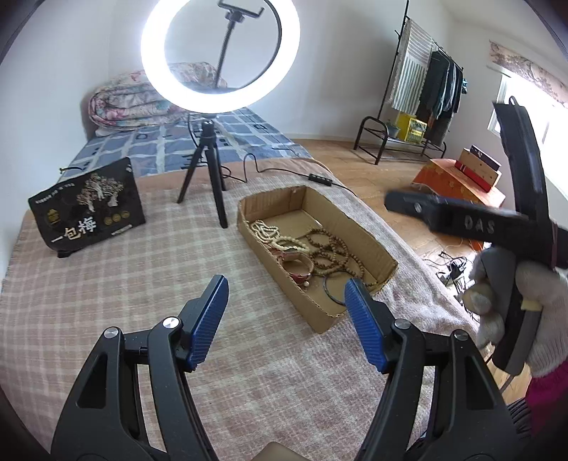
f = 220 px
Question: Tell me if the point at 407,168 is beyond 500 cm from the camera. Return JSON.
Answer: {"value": false}

